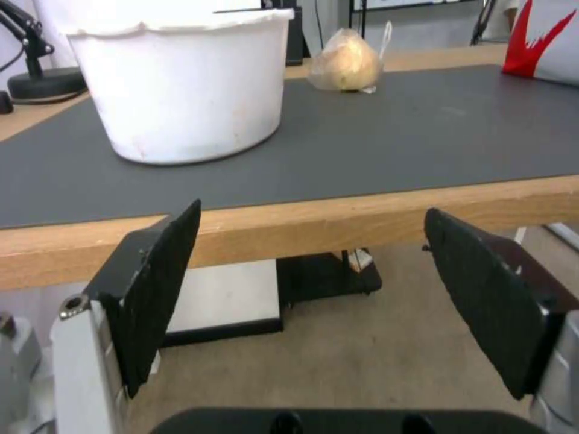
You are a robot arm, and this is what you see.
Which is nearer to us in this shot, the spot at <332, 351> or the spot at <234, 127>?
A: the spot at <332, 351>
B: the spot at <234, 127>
B: the spot at <234, 127>
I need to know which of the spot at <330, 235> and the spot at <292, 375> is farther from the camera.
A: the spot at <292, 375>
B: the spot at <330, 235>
A: the spot at <292, 375>
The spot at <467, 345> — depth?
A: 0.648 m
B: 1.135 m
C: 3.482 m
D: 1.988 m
B: 1.135 m
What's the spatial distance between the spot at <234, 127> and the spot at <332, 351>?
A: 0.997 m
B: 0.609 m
A: 0.997 m
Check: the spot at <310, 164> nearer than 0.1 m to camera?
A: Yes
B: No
B: No
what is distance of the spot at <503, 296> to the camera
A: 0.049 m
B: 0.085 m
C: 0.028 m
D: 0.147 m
B: 0.085 m
